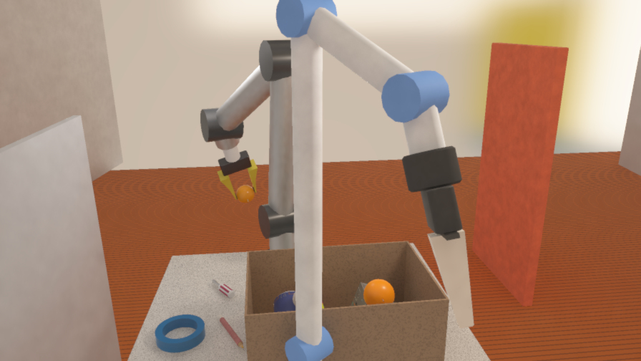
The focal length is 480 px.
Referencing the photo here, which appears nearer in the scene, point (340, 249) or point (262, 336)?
point (262, 336)

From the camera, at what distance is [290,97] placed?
1.16 metres

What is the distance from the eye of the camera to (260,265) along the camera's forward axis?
3.638 ft

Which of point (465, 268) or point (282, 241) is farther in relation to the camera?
point (282, 241)

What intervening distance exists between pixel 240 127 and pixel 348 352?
730 millimetres

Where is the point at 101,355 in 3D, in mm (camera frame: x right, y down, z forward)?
(-637, 508, 1391)

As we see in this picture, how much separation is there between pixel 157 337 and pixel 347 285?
443 millimetres

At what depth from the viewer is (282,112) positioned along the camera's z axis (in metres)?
1.17

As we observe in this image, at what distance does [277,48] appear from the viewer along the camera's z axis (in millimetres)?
1094

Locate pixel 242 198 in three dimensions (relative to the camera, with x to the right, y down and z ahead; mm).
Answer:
(-260, 59, 1602)

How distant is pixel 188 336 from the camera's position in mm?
1037

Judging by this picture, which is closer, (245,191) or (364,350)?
(364,350)

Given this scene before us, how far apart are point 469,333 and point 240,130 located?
80.9 cm

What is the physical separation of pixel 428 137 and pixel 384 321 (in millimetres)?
453

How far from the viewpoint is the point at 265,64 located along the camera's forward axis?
113.4 cm

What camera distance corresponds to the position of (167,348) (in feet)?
3.35

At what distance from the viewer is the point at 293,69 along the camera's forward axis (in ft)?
2.20
